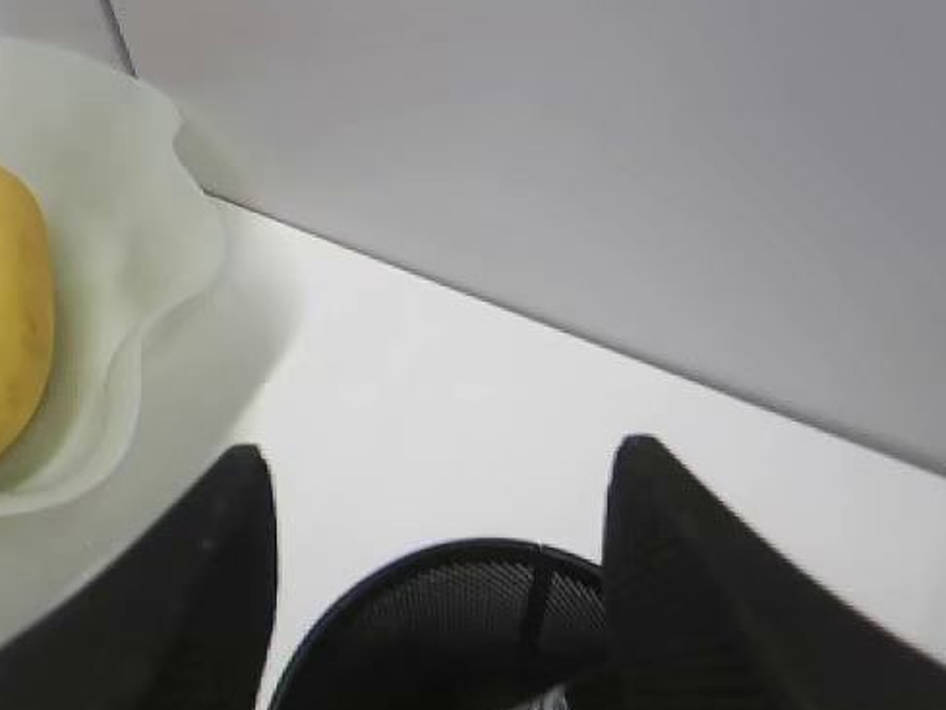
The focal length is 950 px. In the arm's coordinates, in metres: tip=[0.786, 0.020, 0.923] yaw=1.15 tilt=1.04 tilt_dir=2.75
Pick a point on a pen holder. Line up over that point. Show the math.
Pen holder: pixel (453, 681)
Spot straight below the gripper: (459, 671)
Offset right in the image ≈ -0.001 m
Offset up in the image ≈ -0.001 m
Image right, in the arm's axes = (cos(yaw), sin(yaw)) = (cos(1.15), sin(1.15)) = (0.408, 0.913)
Image up, in the arm's axes = (-sin(yaw), cos(yaw)) = (-0.913, 0.408)
Move = offset right · image right + offset up · image up = -0.001 · (0.408, 0.913) + (-0.001) · (-0.913, 0.408) = (0.001, -0.001) m
Target = tip + move = (0.786, 0.020) + (0.001, -0.001) = (0.787, 0.019) m
Distance to move = √(0.001² + (-0.001)²) = 0.001 m
Lined up to begin with (within 0.02 m)? 0.001 < 0.02, so yes
